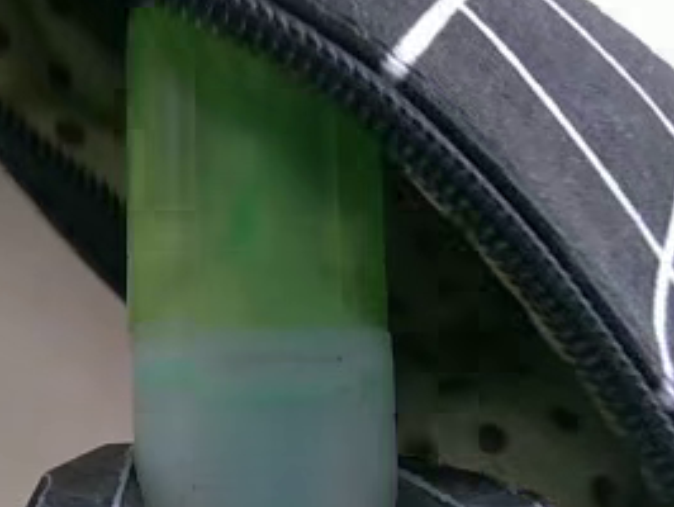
How far away from the viewer does the spot at <447, 36> sit in millimetres? Leave out the unit. 94
In three-dimensional space, how far apart are the spot at <328, 267> and the highlighter at <259, 500> in millimetres? Leave out the unit. 22
How far off is the highlighter at <259, 500> from whoever took this picture in millimetres? Leave out the unit. 84
